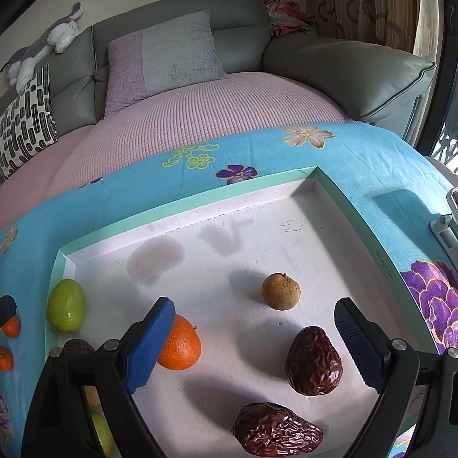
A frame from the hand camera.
width of the round tan fruit located at (281, 292) ... 2.7 cm
camera proximity the round tan fruit located at (281, 292) vs the wrinkled dark date located at (313, 366) ... The wrinkled dark date
dist the tray located at (346, 206) to the wrinkled dark date located at (313, 366) ... 13.2 cm
